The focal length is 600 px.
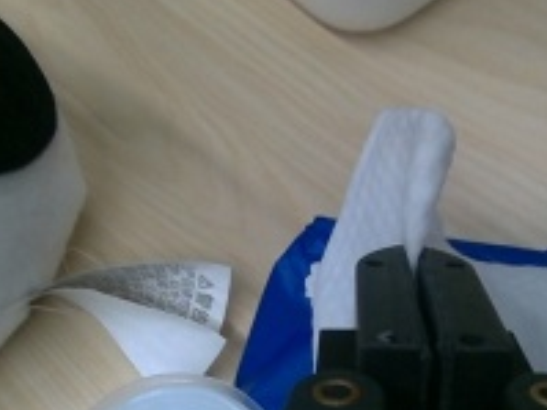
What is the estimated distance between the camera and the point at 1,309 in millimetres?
207

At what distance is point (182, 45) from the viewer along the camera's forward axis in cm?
28.2

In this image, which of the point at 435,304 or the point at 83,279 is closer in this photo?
the point at 435,304

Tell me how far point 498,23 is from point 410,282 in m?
0.194

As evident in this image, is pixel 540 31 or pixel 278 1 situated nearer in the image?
pixel 540 31

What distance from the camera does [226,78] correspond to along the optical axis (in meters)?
0.268

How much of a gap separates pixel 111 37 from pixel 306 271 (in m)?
0.182

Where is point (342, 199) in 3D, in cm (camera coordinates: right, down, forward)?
(2.7, -0.2, 23.0)

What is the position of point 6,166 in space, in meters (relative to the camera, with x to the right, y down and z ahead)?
(-0.079, -0.011, 0.192)

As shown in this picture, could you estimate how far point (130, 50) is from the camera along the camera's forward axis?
0.287 meters

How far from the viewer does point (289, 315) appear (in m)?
0.163

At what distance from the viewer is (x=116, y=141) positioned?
267mm

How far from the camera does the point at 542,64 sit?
0.770 ft

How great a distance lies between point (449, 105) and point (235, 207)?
0.095m

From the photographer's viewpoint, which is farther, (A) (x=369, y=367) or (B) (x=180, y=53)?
(B) (x=180, y=53)

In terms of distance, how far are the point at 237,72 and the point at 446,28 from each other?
91 millimetres

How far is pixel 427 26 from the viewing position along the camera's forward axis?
0.256 metres

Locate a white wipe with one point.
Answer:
(405, 174)
